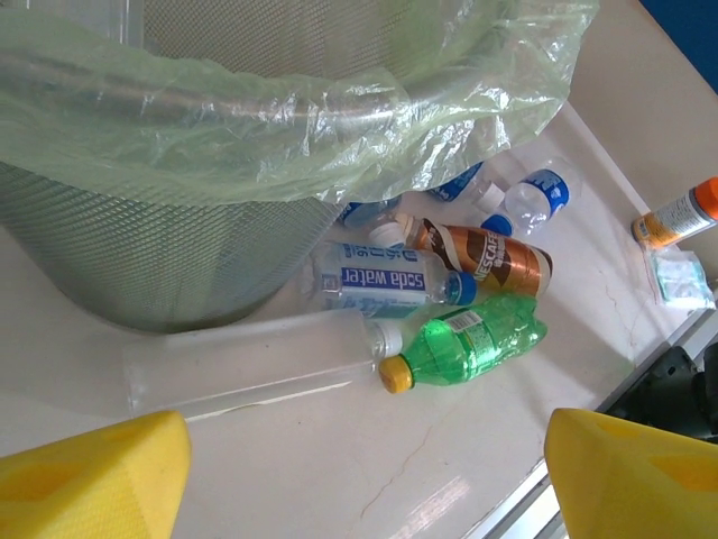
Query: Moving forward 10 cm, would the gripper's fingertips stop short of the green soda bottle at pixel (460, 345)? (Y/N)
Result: Y
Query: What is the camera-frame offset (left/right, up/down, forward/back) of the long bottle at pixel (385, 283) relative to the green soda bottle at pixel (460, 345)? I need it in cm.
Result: 6.2 left; 5.1 up; 0.1 back
